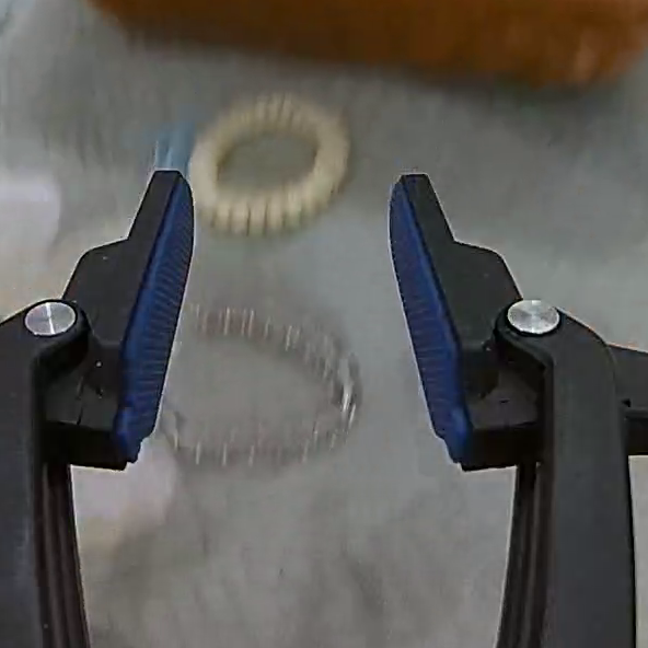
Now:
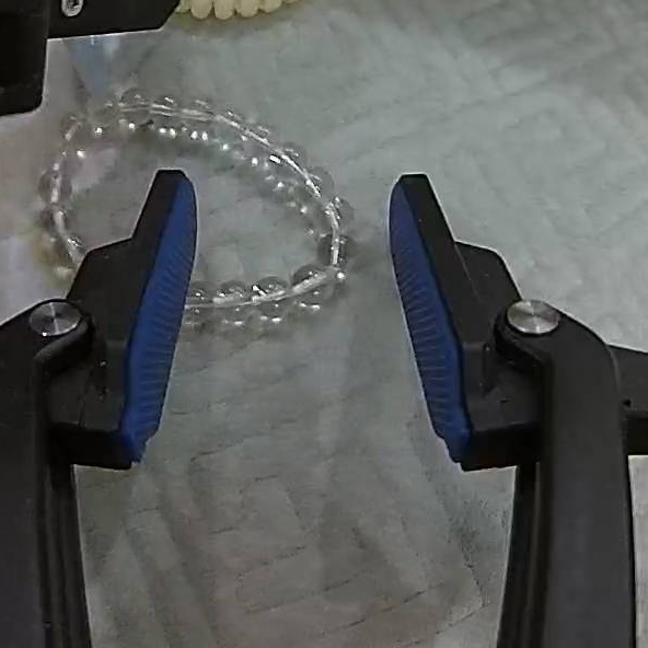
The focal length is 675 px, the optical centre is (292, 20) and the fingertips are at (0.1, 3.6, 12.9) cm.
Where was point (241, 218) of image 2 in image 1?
[268, 383]
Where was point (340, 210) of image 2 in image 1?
[350, 365]
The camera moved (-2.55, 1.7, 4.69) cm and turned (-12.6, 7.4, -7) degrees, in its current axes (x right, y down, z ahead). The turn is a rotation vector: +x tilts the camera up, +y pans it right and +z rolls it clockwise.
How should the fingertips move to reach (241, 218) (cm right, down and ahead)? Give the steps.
In image 1: (268, 383)
Lens distortion: large, but it mostly cancels out here
With the camera's turn undone = (268, 383) rotated by (12.6, -7.4, 7) degrees = (153, 203)
Shift in x = 153 − 241 = -88 px
Pixels from centre = 153 − 292 = -139 px
Depth = (focal length × move right − pixels from centre × move ahead) / shift = (675 × (-2.55) − (-139) × 4.69) / (-88) = (-1721.25 − (-651.91)) / (-88) = -1069.34 / (-88) = 12.2 cm
Right of the camera = (x − centre x) × depth / focal length = (241 − 292) × 12.2 / 675 = -0.9 cm
Down from the camera = (y − centre y) × depth / focal length = (218 − 20) × 12.2 / 675 = 3.6 cm
Offset = (right, down, depth) − fingertips = (-0.9, 3.6, 12.2) − (0.1, 3.6, 12.9) = (-1.0, 0.0, -0.7) cm
If I closed now, would that point be between the fingertips? yes
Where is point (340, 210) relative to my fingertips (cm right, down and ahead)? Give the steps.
In image 1: (350, 365)
Lens distortion: large, but it mostly cancels out here
With the camera's turn undone = (350, 365) rotated by (12.6, -7.4, 7) degrees = (231, 194)
Shift in x = 231 − 340 = -109 px
Pixels from centre = 231 − 292 = -61 px
Depth = (focal length × move right − pixels from centre × move ahead) / shift = (675 × (-2.55) − (-61) × 4.69) / (-109) = (-1721.25 − (-286.09)) / (-109) = -1435.16 / (-109) = 13.2 cm
Right of the camera = (x − centre x) × depth / focal length = (340 − 292) × 13.2 / 675 = 0.9 cm
Down from the camera = (y − centre y) × depth / focal length = (210 − 20) × 13.2 / 675 = 3.7 cm
Offset = (right, down, depth) − fingertips = (0.9, 3.7, 13.2) − (0.1, 3.6, 12.9) = (0.8, 0.1, 0.3) cm
If I closed now, would that point be between the fingertips? yes
